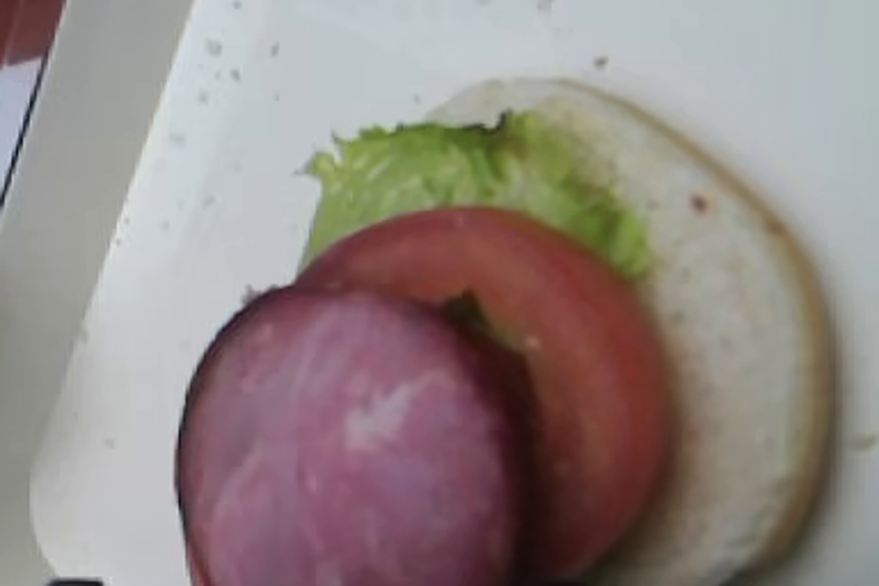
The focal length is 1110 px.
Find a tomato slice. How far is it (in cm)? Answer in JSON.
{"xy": [573, 319], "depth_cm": 13.3}
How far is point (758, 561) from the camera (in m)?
0.137
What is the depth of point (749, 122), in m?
0.150
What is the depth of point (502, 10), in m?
0.181
